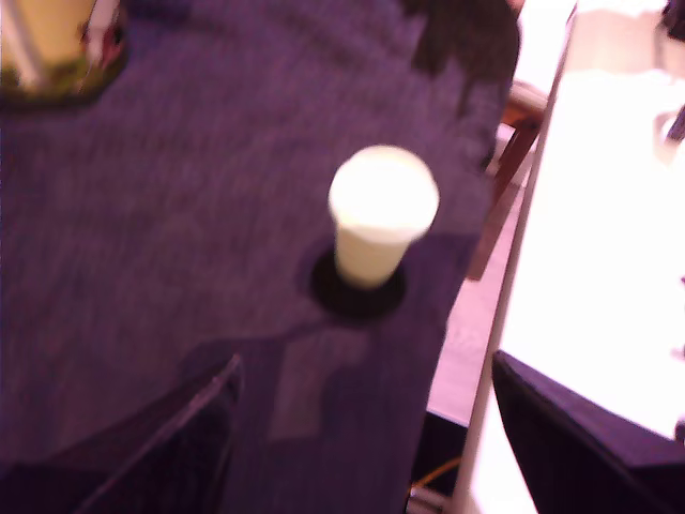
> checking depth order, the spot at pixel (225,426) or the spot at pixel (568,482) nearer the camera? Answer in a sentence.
It looks like the spot at pixel (568,482) is nearer.
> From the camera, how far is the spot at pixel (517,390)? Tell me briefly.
Roughly 10.9cm from the viewpoint.
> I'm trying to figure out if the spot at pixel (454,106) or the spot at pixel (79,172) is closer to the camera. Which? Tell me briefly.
Going with the spot at pixel (79,172).
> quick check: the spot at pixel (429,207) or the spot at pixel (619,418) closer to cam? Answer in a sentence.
Pretty sure it's the spot at pixel (619,418).
